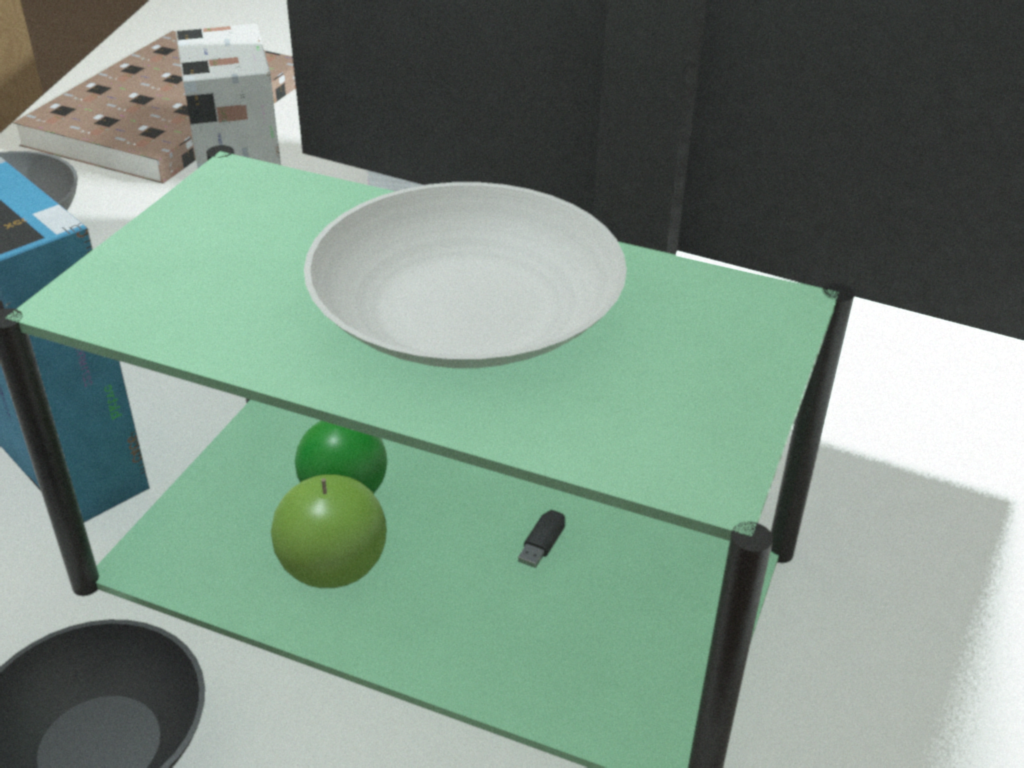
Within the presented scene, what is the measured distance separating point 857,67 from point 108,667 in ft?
1.788

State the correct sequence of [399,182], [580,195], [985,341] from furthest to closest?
[399,182] > [985,341] > [580,195]

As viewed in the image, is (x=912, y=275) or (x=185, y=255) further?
(x=912, y=275)

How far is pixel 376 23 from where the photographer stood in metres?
0.842

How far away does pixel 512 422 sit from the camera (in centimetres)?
52.8

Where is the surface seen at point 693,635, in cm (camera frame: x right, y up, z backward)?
(10.2, -14.2, -67.4)

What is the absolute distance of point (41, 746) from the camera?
0.614m

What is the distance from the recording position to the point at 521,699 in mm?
638

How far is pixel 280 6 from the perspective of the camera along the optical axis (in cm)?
140.3

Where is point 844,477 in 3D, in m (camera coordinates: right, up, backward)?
(0.218, -0.061, -0.787)

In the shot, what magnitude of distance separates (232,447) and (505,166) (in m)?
0.277

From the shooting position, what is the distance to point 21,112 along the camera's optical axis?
5.381ft

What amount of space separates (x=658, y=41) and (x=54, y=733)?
0.518 meters

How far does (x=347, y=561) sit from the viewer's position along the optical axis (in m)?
0.664

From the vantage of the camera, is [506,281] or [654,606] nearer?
[506,281]

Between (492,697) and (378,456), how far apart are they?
0.167 meters

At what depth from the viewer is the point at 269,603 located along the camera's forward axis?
0.687m
